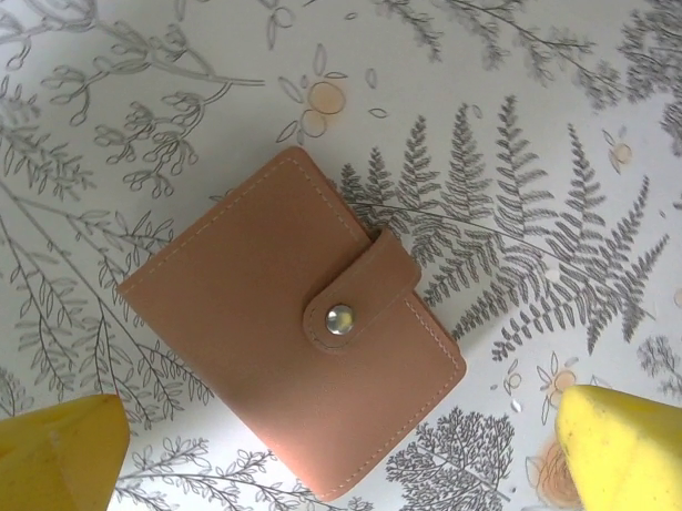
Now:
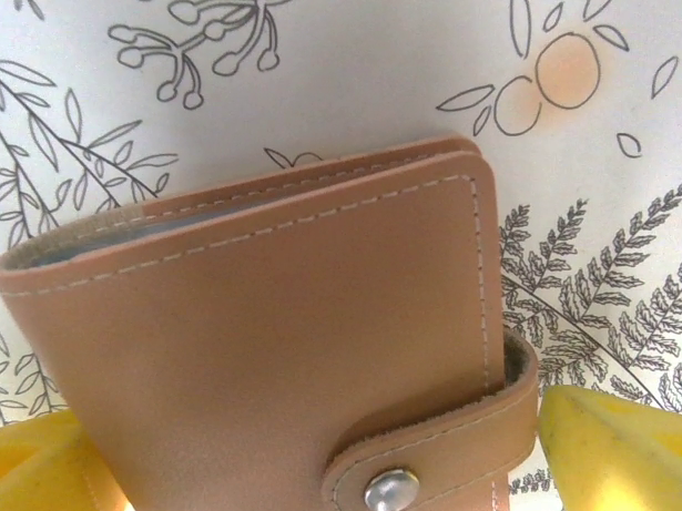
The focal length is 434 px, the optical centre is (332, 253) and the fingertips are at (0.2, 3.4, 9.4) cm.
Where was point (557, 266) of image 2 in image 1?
[385, 185]
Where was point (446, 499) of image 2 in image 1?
[381, 319]
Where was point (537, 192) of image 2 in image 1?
[348, 154]
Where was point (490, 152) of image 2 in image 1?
[311, 148]
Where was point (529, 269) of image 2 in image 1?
[372, 194]
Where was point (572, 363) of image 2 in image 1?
[434, 233]
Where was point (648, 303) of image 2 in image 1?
[450, 181]
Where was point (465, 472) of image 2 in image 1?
[380, 298]
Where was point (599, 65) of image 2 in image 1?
[338, 89]
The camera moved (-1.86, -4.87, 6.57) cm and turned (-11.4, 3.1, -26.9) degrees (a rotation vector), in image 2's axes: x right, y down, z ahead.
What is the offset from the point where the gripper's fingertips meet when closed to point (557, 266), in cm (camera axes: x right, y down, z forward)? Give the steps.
Same point in image 1: (385, 185)
Lens distortion: small
With the camera's turn undone = (385, 185) rotated by (11.4, -3.1, 26.9) degrees = (410, 124)
Parallax in x = 410 - 557 = -147 px
Pixels from centre = 410 - 332 = 78 px
Depth = (focal length × move right - pixels from centre × move ahead) / parallax = (434 × (-1.86) - 78 × 6.57) / (-147) = (-807.24 - 512.46) / (-147) = -1319.7 / (-147) = 9.0 cm
Right of the camera = (x - centre x) × depth / focal length = (557 - 332) × 9.0 / 434 = 4.7 cm
Down from the camera = (y - centre y) × depth / focal length = (266 - 253) × 9.0 / 434 = 0.3 cm
Offset = (right, down, depth) - fingertips = (4.7, 0.3, 9.0) - (0.2, 3.4, 9.4) = (4.5, -3.1, -0.4) cm
Would closing now pinch that exact spot? no
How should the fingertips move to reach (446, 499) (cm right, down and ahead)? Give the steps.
Same point in image 1: (381, 319)
Lens distortion: small
With the camera's turn undone = (381, 319) rotated by (11.4, -3.1, 26.9) degrees = (343, 244)
Parallax in y = 244 - 499 = -255 px
Pixels from centre = 244 - 253 = -9 px
Depth = (focal length × move down - pixels from centre × move ahead) / parallax = (434 × (-4.87) - (-9) × 6.57) / (-255) = (-2113.58 - (-59.13)) / (-255) = -2054.45 / (-255) = 8.1 cm
Right of the camera = (x - centre x) × depth / focal length = (446 - 332) × 8.1 / 434 = 2.1 cm
Down from the camera = (y - centre y) × depth / focal length = (499 - 253) × 8.1 / 434 = 4.6 cm
Offset = (right, down, depth) - fingertips = (2.1, 4.6, 8.1) - (0.2, 3.4, 9.4) = (1.9, 1.2, -1.3) cm
Would closing now pinch that exact spot? yes
